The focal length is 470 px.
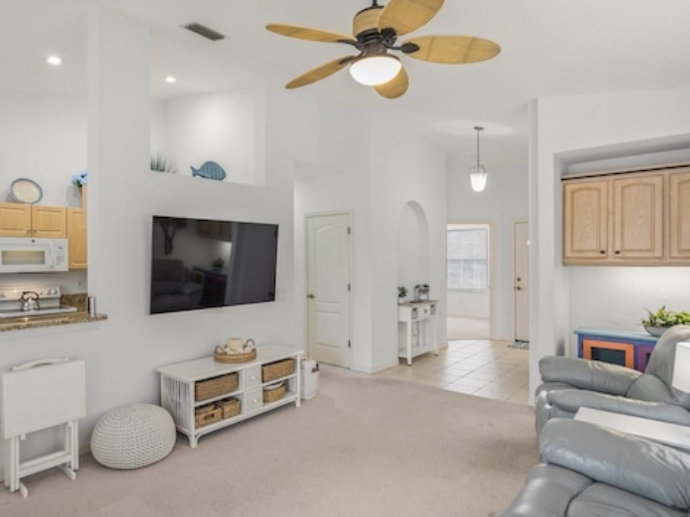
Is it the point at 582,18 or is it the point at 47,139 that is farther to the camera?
the point at 47,139

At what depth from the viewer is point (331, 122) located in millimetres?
5427

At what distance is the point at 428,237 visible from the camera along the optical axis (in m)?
7.09

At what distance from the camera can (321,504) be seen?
8.73ft

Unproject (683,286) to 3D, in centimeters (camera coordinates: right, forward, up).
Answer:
(294, 445, -25)

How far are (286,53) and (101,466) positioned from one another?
11.1ft

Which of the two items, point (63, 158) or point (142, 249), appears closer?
point (142, 249)

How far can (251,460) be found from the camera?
3194mm

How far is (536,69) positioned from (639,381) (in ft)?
8.00

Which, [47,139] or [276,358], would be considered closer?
[276,358]

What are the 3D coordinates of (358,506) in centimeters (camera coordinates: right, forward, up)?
(7, 267, -141)

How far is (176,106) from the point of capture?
5321 mm

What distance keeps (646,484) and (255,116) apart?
4045 millimetres

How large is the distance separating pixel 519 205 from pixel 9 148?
7439 mm

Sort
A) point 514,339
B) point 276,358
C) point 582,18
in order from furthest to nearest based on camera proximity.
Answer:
point 514,339 > point 276,358 > point 582,18

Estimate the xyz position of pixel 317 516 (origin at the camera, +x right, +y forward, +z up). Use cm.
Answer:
(-16, 254, -141)

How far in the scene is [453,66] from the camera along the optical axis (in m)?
3.99

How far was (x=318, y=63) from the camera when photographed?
402 centimetres

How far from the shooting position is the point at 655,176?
14.0ft

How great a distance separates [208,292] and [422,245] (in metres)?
4.09

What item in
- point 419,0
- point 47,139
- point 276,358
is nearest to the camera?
point 419,0

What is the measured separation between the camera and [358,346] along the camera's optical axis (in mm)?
5755

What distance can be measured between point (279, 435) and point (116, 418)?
4.09 feet
